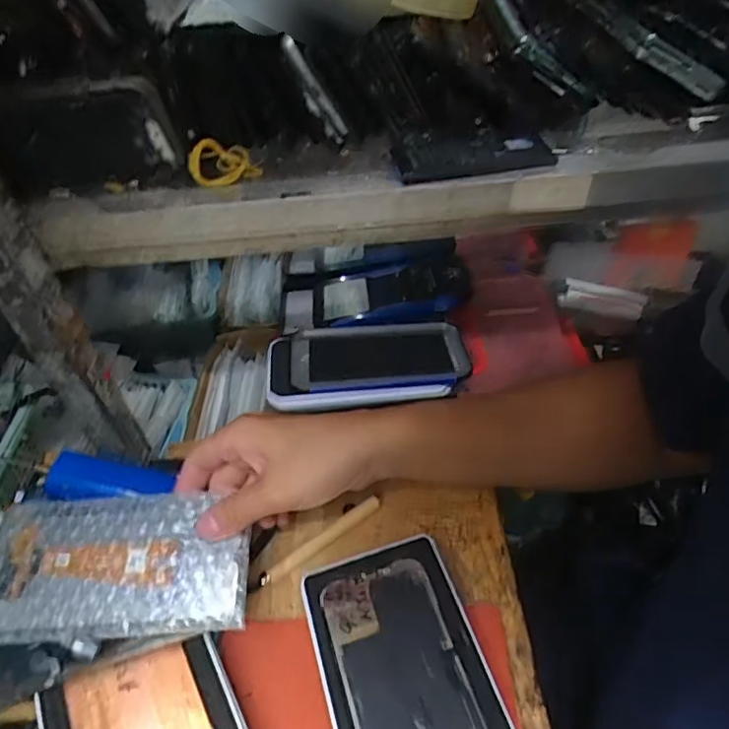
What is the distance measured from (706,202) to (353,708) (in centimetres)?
39.0

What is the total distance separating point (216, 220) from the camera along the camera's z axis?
36.3 cm

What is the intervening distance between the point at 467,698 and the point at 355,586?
100 millimetres

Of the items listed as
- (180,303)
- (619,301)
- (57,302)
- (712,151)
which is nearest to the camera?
(712,151)

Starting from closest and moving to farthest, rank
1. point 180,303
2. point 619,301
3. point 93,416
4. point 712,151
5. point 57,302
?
point 712,151
point 57,302
point 93,416
point 619,301
point 180,303

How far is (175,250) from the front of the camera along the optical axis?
0.383 metres

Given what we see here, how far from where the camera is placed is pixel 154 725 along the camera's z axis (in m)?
0.325

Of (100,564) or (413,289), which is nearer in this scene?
(100,564)

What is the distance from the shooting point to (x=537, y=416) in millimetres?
399

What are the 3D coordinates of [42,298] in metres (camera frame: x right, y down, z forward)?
(-0.209, -0.043, 0.366)

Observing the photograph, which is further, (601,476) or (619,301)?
(619,301)

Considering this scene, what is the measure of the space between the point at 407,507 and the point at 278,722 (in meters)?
0.172

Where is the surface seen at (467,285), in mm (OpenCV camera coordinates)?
(110, -84, 599)

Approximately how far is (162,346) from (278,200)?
49.3 centimetres

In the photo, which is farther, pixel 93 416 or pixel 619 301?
pixel 619 301

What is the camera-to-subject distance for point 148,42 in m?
0.351

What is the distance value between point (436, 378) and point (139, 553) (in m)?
0.297

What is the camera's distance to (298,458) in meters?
0.353

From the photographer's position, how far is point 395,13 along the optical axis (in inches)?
14.52

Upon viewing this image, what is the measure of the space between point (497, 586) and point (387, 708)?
11.0 cm

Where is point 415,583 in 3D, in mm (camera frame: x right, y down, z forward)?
(35, 153, 392)

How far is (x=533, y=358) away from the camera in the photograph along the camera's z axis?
0.609 m

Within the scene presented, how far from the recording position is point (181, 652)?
0.353m
